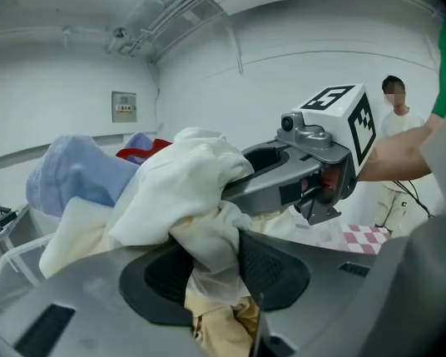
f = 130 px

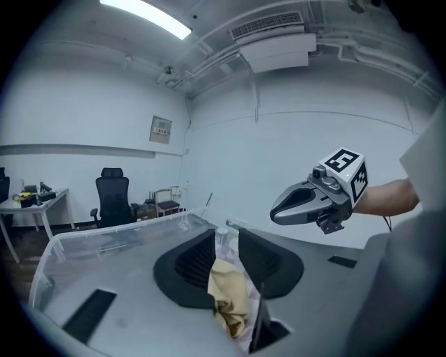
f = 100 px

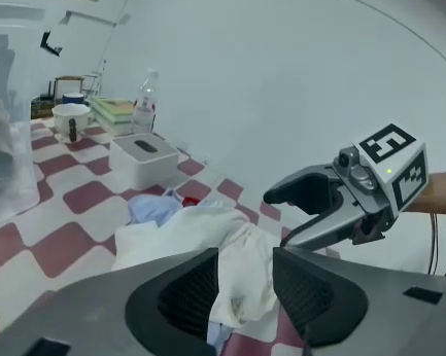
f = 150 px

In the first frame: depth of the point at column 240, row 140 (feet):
5.1
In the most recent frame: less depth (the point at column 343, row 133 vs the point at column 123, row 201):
point at column 123, row 201
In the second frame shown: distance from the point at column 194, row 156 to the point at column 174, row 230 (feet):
7.2
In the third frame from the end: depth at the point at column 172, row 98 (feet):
6.2
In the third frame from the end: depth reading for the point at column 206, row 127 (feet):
5.7
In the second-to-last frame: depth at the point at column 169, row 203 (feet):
6.7
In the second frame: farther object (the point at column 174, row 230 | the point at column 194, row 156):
point at column 194, row 156
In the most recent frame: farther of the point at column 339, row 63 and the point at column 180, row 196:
point at column 339, row 63
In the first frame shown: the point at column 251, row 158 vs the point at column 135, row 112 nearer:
point at column 251, row 158
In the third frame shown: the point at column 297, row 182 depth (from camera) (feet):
0.7
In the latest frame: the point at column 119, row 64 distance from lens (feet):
5.4
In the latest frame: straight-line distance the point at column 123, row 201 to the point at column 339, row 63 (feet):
4.5
